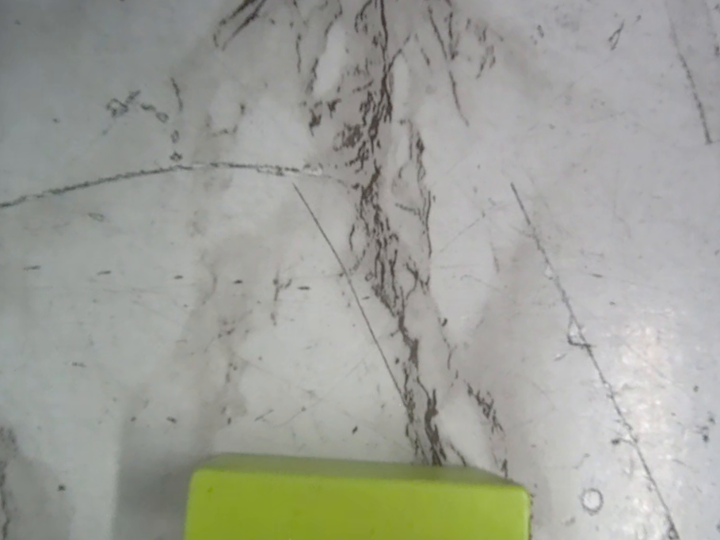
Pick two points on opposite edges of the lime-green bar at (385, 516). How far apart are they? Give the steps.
Physical size ~ 6.0 cm
Edges: (186, 509), (530, 522)
Size in the image = sqrt((530 - 186)**2 + (522 - 509)**2) = 344 px
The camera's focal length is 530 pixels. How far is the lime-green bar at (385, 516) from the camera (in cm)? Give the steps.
Depth = focal length * physical size / size in the image = 530 * 6.0 / 344 = 9.2 cm
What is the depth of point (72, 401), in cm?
11.7
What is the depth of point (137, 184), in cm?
12.4
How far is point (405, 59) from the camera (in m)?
0.135
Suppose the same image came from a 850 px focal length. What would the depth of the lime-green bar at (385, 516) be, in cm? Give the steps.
Depth = focal length * physical size / size in the image = 850 * 6.0 / 344 = 14.8 cm
